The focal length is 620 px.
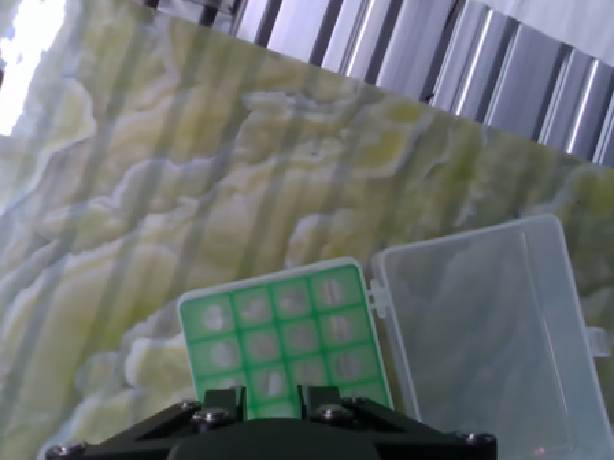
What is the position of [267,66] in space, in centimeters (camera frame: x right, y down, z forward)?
(-2.7, -11.2, 42.3)

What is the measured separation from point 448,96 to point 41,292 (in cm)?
30.5

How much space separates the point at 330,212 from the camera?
1.375ft

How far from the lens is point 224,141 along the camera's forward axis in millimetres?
418

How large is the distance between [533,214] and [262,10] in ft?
0.762

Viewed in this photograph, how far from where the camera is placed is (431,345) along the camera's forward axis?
41.8cm

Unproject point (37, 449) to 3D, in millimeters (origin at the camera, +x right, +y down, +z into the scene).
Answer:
(-176, 143, 401)

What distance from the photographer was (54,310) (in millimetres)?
406

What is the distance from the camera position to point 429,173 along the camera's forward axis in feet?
1.392

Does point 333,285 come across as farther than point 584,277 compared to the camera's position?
No

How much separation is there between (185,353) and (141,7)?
23.7cm

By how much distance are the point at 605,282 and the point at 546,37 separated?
17.3 centimetres

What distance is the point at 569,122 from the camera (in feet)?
1.427

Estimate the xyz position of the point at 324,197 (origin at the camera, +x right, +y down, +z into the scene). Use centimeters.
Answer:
(1.2, -2.2, 42.0)

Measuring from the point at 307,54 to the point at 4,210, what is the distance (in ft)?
0.755

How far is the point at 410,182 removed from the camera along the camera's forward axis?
16.66 inches

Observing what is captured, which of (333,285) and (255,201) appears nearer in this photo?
(333,285)

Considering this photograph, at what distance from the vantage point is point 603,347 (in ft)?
1.390

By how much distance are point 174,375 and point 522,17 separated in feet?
1.120

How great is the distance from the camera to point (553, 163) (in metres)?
0.429

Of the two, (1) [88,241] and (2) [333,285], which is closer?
(2) [333,285]
